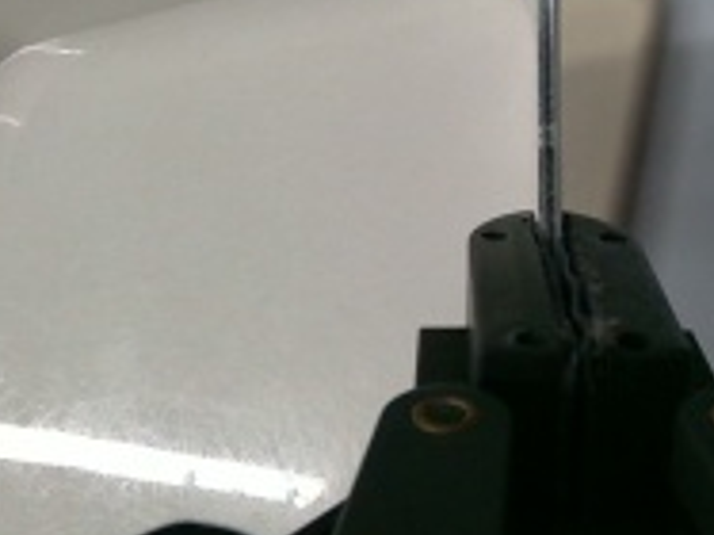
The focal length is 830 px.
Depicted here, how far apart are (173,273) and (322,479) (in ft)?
0.207

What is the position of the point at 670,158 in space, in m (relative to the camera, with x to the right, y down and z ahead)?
(0.094, -0.033, 0.239)

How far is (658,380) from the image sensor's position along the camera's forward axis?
0.236ft

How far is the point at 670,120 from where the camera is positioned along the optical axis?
0.244 m

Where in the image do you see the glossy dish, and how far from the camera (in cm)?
(189, 292), 19.7 cm

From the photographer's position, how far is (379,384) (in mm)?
165

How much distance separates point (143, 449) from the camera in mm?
194

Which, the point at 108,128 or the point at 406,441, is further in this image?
the point at 108,128

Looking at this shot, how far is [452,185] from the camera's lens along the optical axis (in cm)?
16.5

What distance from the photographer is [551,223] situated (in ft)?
0.335

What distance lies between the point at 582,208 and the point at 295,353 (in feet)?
0.403

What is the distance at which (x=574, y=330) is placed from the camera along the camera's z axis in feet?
0.263

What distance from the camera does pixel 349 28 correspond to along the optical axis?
18.6cm

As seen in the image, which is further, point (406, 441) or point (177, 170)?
point (177, 170)

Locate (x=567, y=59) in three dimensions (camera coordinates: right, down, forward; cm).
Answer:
(7.5, -7.4, 28.5)

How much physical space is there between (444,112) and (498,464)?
115 millimetres

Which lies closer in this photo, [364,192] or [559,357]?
[559,357]

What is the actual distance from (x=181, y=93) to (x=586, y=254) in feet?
0.469
